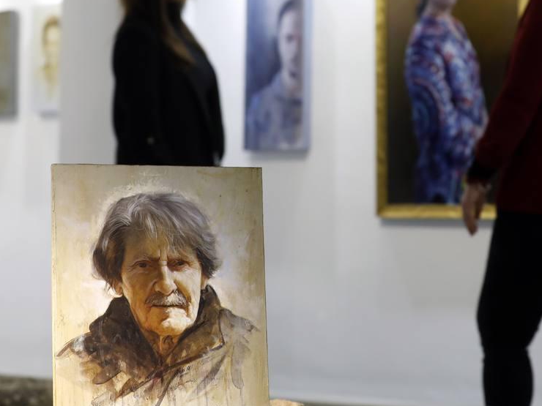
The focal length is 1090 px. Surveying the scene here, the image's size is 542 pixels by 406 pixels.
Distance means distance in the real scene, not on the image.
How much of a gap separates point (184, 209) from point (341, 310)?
13.2 feet

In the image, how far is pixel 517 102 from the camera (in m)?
3.18

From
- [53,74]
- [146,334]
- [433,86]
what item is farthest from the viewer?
[53,74]

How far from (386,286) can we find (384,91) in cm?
104

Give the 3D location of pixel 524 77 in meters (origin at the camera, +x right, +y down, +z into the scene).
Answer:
(0.75, -0.37, 3.18)

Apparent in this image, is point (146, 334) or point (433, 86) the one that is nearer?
point (146, 334)

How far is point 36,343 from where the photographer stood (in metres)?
7.52

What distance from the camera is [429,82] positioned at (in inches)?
216

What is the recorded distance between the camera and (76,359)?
1.90 metres

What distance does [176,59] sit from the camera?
3964 mm

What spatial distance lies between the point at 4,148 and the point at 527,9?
5.33 meters

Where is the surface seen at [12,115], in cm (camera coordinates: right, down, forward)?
(-182, -62, 779)

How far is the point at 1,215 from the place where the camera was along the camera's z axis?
7848 mm

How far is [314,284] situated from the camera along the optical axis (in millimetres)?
6008

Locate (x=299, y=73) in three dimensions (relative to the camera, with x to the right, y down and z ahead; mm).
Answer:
(158, -707, 5915)

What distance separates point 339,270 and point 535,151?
2.78m

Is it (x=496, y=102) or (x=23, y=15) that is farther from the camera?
(x=23, y=15)

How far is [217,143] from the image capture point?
4.05m

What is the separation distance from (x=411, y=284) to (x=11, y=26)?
3.63 m

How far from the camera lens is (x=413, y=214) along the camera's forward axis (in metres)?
5.58

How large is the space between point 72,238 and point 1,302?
19.9 ft

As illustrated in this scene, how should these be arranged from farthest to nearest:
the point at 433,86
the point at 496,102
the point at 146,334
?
the point at 433,86 > the point at 496,102 > the point at 146,334
